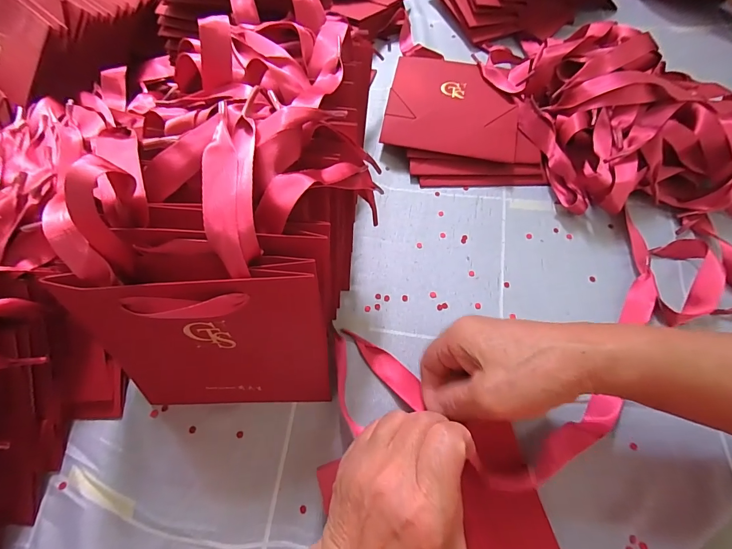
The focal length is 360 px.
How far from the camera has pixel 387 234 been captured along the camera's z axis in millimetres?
347

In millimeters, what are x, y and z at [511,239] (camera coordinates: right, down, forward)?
(143, -34, 348)

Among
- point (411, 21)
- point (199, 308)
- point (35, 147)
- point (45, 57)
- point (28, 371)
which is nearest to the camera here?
point (199, 308)

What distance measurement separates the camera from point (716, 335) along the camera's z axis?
18.4 cm

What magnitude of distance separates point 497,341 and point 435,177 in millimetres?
215

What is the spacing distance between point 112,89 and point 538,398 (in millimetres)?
470

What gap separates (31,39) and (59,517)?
40.3 centimetres

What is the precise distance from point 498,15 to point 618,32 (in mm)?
168

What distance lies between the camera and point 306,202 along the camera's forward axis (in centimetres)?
21.6

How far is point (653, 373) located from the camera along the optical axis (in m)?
0.19

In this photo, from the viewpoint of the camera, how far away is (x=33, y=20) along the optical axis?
1.070 feet

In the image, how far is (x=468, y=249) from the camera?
13.44 inches

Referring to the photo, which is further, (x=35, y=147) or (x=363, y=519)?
(x=35, y=147)

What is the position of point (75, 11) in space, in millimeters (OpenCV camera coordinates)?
(-276, -250, 338)

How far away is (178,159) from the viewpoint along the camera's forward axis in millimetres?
207

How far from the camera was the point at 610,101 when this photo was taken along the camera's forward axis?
1.171ft

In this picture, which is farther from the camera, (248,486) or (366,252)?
(366,252)

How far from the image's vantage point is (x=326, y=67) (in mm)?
280

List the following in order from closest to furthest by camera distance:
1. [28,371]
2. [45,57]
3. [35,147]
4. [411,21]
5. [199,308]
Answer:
[199,308]
[28,371]
[35,147]
[45,57]
[411,21]

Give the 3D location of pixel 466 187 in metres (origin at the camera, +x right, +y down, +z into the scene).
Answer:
(0.106, -0.091, 0.374)

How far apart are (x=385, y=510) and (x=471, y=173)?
1.039 ft

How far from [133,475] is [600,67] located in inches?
21.42
